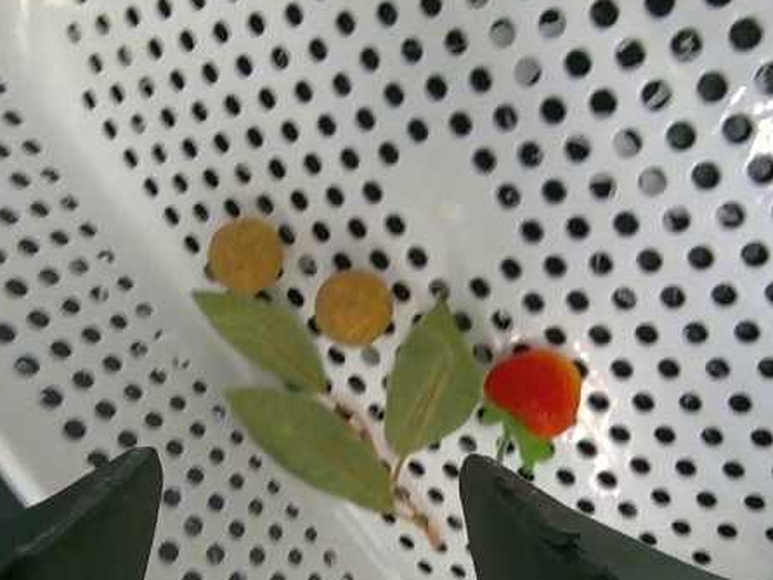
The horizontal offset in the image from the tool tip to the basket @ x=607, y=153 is 7.6 cm to the right.
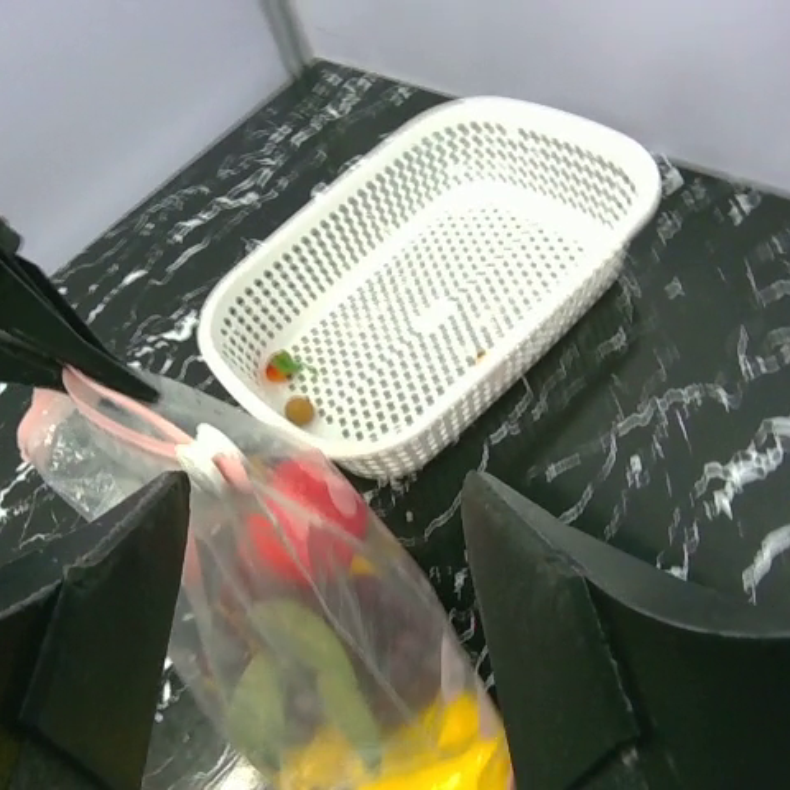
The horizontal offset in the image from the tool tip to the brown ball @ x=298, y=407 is 2.5 cm to the left.
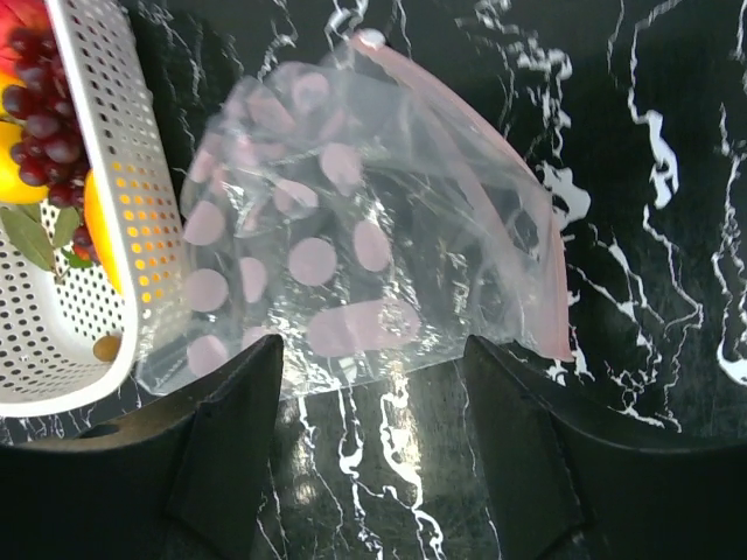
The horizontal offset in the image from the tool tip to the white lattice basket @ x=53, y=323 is 31.8 cm to the left.
